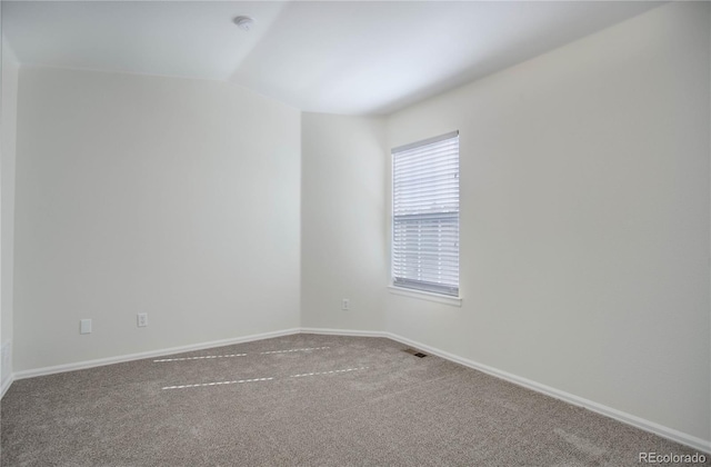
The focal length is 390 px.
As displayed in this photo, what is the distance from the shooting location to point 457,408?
8.27 feet

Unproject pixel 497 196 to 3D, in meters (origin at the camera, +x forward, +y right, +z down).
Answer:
(3.15, 1.14, -0.30)

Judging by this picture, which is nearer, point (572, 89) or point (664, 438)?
point (664, 438)

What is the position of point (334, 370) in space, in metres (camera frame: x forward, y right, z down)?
(3.20, -0.17, 1.12)

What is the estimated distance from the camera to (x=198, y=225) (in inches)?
149

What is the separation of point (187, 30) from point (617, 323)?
3.46 meters

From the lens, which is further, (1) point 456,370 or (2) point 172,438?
(1) point 456,370

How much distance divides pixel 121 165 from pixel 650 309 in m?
4.08

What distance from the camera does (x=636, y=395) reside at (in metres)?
2.32

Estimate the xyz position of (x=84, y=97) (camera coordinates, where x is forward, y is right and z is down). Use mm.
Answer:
(3291, -2277, -1145)

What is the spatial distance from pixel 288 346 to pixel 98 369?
1.59 meters

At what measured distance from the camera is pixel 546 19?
2.38m

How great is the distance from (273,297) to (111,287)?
1505 millimetres

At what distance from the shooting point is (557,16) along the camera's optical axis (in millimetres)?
2346

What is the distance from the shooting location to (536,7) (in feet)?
7.43

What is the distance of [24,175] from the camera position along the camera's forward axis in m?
3.06

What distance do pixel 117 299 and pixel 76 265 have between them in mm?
429

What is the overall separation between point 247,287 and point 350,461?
2.46 m

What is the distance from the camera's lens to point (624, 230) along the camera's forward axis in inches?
93.6

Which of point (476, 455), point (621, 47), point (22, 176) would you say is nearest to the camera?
point (476, 455)

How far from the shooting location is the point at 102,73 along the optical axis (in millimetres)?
3359

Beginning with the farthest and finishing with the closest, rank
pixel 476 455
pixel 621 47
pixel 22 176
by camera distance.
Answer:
1. pixel 22 176
2. pixel 621 47
3. pixel 476 455
